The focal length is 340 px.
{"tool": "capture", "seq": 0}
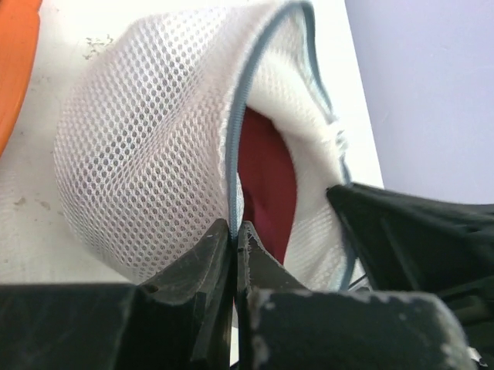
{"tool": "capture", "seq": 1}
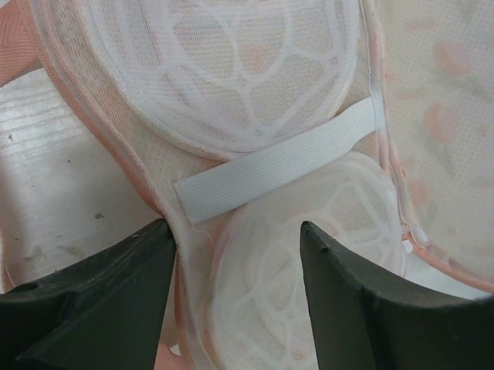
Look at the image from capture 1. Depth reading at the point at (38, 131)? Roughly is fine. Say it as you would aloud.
Fifteen centimetres
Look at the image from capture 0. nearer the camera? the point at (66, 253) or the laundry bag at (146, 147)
The laundry bag at (146, 147)
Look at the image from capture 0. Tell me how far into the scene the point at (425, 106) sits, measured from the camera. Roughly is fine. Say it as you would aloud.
Sixty-four centimetres
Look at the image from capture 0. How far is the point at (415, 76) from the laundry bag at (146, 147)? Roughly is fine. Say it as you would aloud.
Sixty-four centimetres
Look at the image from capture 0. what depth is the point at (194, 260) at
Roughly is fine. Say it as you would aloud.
Nine centimetres
